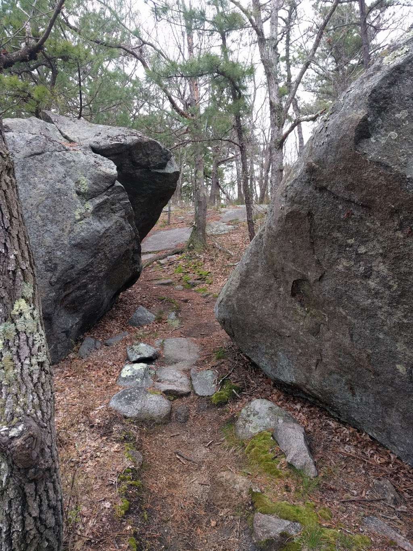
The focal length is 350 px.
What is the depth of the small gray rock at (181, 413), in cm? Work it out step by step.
Edge pixels: (181, 404), (181, 423)
Physical span ≈ 23.9 cm
Span in pixels = 423 − 404 = 19 px
Depth = focal length × physical span / span in pixels = 350 × 23.9 / 19 = 440.3 cm
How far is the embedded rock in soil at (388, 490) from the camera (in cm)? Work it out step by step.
Edge pixels: (377, 479), (395, 505)
Physical span ≈ 28.8 cm
Span in pixels = √((395 − 377)² + (505 − 479)²) = 32 px
Depth = focal length × physical span / span in pixels = 350 × 28.8 / 32 = 315.0 cm
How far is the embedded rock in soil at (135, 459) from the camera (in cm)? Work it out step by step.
Edge pixels: (128, 450), (141, 466)
Physical span ≈ 20.9 cm
Span in pixels = √((141 − 128)² + (466 − 450)²) = 21 px
Depth = focal length × physical span / span in pixels = 350 × 20.9 / 21 = 348.3 cm
